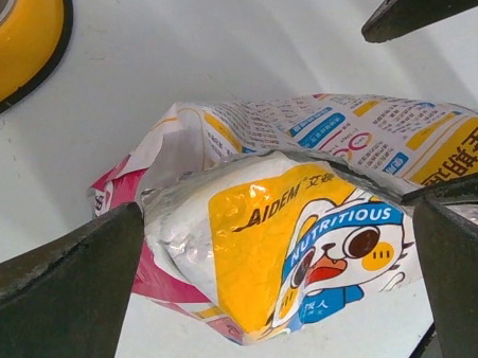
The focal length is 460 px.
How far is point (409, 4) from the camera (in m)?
0.18
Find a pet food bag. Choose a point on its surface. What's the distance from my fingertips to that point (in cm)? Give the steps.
Where the fingertips would meet: pixel (278, 209), depth ≈ 14.9 cm
Pet food bag: pixel (281, 233), depth ≈ 21.5 cm
Ahead = object depth - fingertip depth = 21.5 - 14.9 = 6.6 cm
Right of the fingertips ≈ 0.0 cm
Down from the fingertips ≈ 2.0 cm
Total distance = √(ahead² + right² + down²) = √(6.6² + 0.0² + 2.0²) = 6.9 cm
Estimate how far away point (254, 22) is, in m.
0.49
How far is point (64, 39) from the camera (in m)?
0.41
